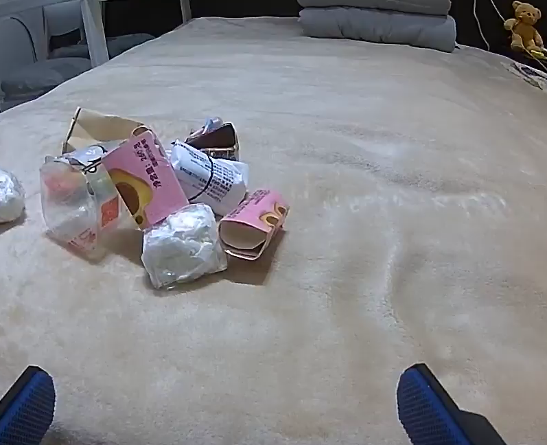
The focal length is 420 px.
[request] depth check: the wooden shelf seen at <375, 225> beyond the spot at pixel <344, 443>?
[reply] I can't answer that: there isn't a wooden shelf in the photo.
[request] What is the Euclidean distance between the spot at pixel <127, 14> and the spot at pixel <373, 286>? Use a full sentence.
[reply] A string stretched from the spot at pixel <127, 14> to the spot at pixel <373, 286> would measure 212.1 centimeters.
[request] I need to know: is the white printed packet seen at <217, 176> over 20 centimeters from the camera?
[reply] Yep
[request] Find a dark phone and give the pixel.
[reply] This photo doesn't show any dark phone.
